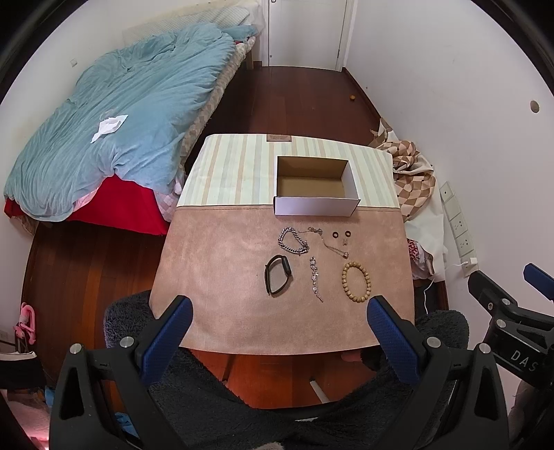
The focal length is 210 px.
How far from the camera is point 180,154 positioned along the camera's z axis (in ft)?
1.864

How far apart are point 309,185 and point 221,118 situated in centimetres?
121.7

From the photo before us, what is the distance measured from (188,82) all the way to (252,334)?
832 millimetres

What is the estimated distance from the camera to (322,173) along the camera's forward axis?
0.512 m

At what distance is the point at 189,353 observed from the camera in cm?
33.6

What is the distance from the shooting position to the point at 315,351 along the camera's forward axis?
34.9 cm

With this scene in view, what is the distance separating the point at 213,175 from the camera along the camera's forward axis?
527 millimetres

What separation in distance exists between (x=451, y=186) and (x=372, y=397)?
3.044 feet

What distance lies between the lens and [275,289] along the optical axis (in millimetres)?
402

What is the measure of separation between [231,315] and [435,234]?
0.873 m

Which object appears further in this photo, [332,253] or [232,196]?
[232,196]

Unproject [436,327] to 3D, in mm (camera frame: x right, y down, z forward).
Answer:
(329, 193, 320)

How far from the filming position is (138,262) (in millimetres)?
852

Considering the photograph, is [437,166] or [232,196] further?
[437,166]

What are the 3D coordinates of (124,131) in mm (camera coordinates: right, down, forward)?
(-407, -274, 405)

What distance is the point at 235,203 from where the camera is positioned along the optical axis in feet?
1.603

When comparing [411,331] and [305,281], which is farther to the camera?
[305,281]

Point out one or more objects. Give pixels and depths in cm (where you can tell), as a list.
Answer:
- cloth-covered table [221, 277]: 40.9 cm
- blue quilt [151, 109]: 44.9 cm
- thin necklace [329, 244]
- wooden bead bracelet [356, 282]
- crystal bracelet [315, 279]
- silver chain bracelet [292, 241]
